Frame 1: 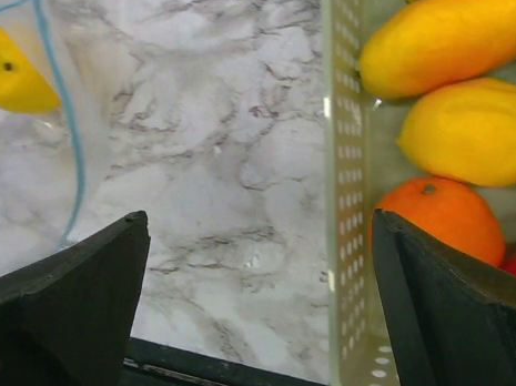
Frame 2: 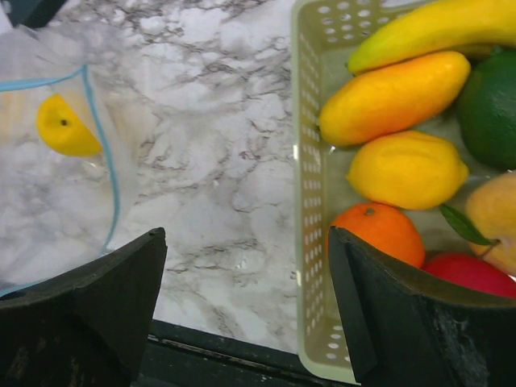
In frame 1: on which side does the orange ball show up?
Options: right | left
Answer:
right
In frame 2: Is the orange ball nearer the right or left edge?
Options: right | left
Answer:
right
